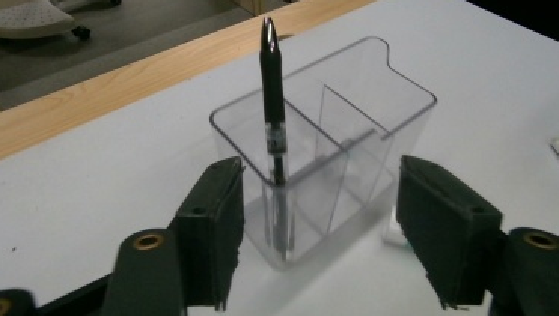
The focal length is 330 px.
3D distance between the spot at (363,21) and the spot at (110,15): 1612 mm.
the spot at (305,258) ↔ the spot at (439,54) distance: 299 mm.
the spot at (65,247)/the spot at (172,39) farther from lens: The spot at (172,39).
